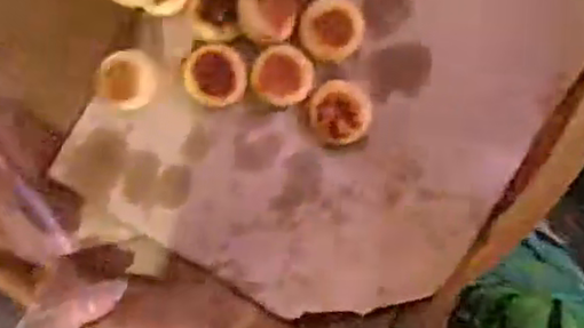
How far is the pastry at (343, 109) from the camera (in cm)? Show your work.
Endpoints: (337, 78), (337, 148)
Physical size: about 4.5 cm
Size in the image = 148 - 78 = 70 px
Focal length: about 760 px
Distance = focal length * physical size / size in the image = 760 * 4.5 / 70 = 48.9 cm
